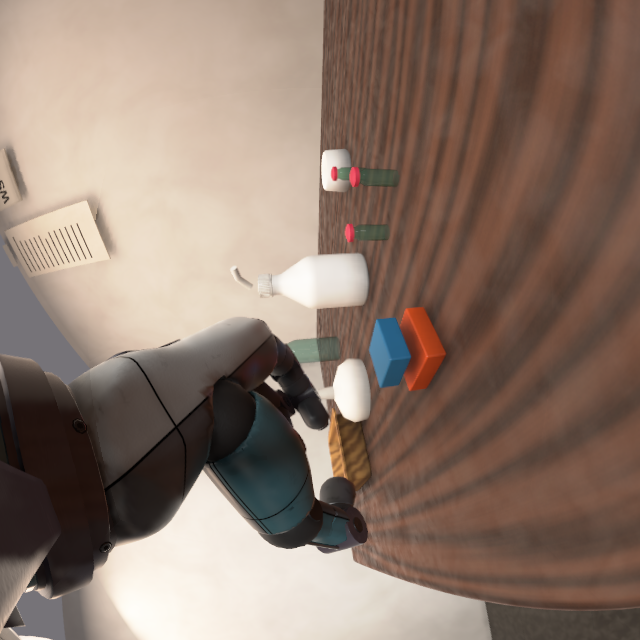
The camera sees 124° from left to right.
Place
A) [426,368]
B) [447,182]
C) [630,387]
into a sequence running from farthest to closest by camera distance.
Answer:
[426,368], [447,182], [630,387]

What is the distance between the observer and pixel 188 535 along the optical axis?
1.25 m

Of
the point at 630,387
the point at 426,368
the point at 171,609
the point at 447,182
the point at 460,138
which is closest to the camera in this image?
the point at 630,387

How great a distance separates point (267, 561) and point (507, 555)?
1.60 meters

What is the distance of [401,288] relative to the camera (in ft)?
1.18

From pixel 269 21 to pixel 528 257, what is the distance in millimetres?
1184

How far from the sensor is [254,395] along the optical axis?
0.10m

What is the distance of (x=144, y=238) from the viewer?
4.051ft

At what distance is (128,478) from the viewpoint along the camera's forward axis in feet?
0.17

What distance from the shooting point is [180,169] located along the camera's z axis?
103.7 cm

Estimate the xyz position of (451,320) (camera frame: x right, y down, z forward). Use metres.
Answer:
(0.117, 0.000, 0.246)

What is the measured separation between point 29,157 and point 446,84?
5.487 feet

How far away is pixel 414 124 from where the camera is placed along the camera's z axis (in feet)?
0.83

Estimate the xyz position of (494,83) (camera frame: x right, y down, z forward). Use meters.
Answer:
(0.117, -0.158, 0.128)

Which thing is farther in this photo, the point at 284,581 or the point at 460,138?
the point at 284,581

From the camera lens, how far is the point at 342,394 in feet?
1.86

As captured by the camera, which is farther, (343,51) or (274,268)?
(274,268)

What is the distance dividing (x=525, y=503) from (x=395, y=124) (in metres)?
0.40

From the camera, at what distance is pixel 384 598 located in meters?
1.05

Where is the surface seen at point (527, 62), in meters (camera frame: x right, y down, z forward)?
(0.121, -0.150, 0.094)

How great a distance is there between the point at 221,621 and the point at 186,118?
2.38 metres

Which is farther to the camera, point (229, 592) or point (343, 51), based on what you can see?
point (229, 592)

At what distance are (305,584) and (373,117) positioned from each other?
1860 mm
